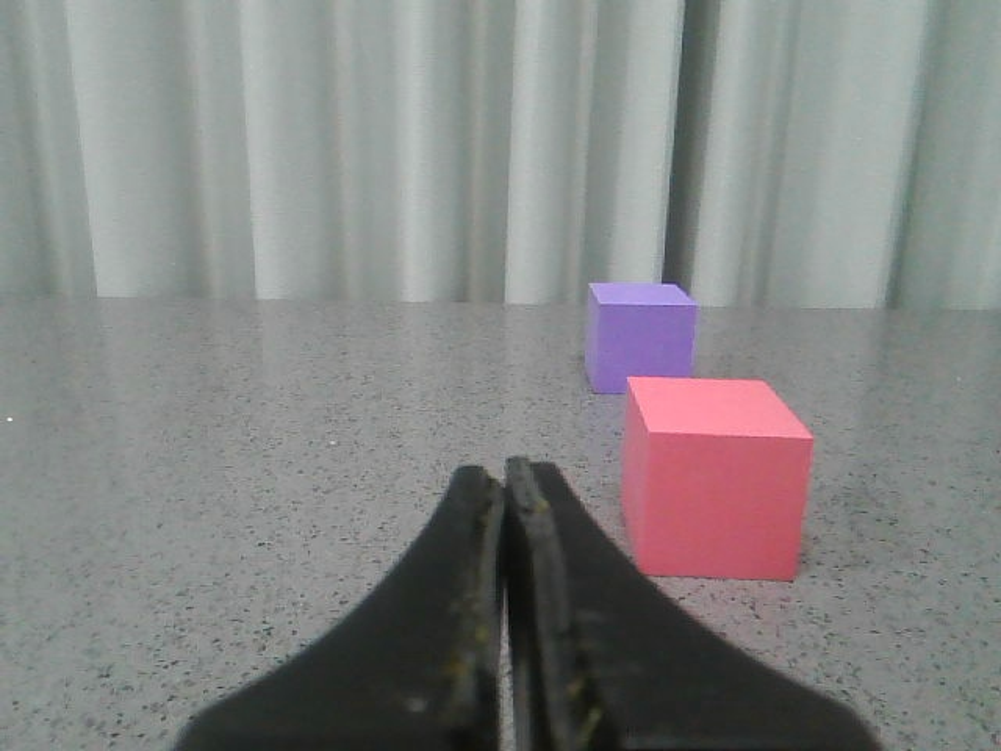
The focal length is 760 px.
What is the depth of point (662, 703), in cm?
6.0
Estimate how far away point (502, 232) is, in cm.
71.7
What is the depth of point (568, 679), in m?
0.069
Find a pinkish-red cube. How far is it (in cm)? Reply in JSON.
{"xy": [717, 452], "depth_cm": 28.1}
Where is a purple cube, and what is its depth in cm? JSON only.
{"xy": [642, 324], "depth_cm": 47.4}
